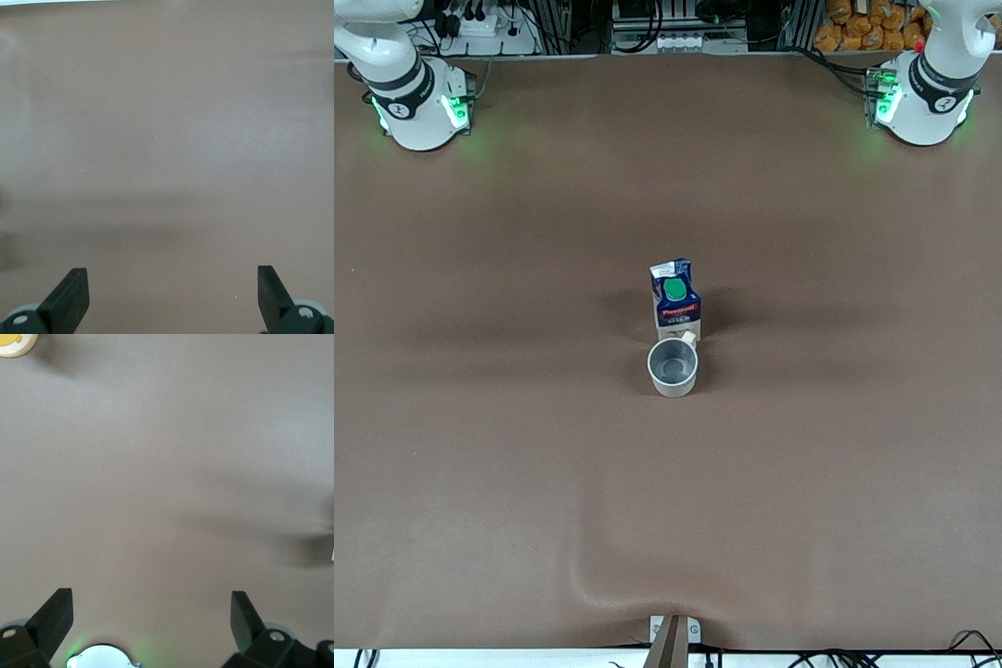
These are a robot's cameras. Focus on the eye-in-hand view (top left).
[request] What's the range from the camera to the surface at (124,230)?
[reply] 66.1 cm
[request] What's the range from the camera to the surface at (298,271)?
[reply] 60.9 cm
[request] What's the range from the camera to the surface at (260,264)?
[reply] 62.1 cm
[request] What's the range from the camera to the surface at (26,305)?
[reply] 70.0 cm
